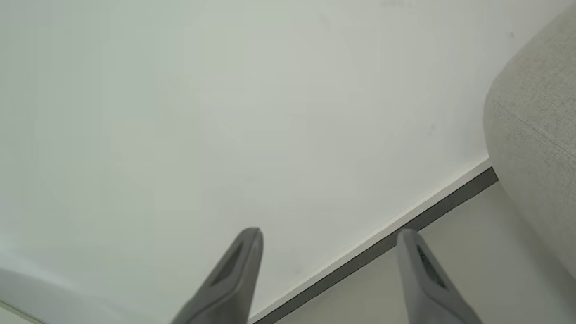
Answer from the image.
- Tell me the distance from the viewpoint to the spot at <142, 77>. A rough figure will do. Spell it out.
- seventy centimetres
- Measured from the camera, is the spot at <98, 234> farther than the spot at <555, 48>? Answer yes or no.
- yes
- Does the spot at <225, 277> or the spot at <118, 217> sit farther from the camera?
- the spot at <118, 217>
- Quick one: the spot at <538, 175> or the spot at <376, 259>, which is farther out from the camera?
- the spot at <376, 259>
